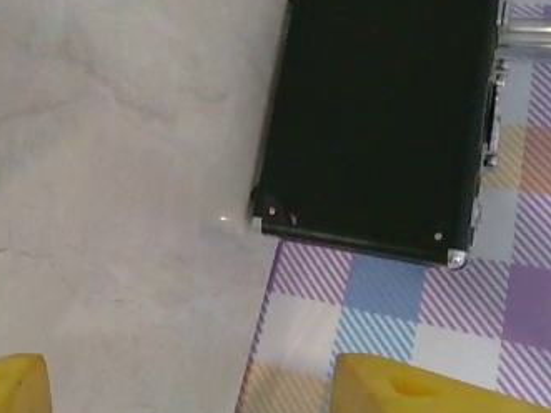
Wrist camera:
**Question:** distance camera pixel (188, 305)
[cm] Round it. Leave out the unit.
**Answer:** 59

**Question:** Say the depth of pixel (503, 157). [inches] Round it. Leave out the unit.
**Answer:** 33

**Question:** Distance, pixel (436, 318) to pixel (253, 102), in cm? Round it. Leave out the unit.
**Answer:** 33

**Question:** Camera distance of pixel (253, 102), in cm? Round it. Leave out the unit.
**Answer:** 67

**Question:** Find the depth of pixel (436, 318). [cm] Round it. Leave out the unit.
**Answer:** 79

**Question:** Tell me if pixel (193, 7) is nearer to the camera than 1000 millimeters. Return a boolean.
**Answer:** True

